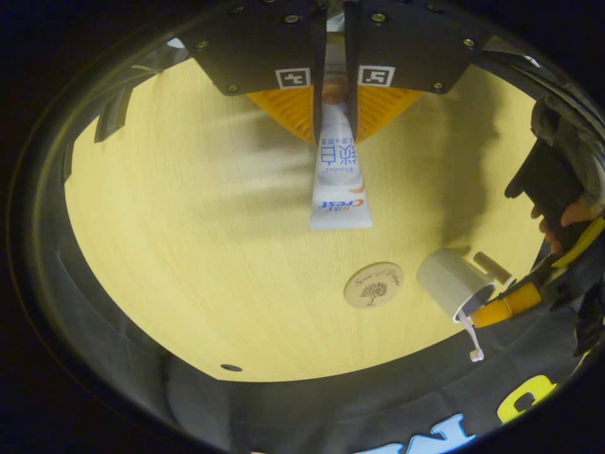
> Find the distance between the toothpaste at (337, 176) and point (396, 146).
Roughly 3.9 inches
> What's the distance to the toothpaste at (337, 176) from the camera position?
Roughly 5.1 inches
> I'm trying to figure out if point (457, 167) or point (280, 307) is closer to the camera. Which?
Point (457, 167)
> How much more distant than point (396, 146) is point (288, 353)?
Roughly 6.2 inches
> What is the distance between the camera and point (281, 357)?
Roughly 13.5 inches
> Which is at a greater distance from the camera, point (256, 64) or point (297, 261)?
Point (297, 261)
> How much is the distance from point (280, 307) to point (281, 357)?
Roughly 7.5 inches
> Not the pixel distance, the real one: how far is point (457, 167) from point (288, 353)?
Roughly 17.7 inches
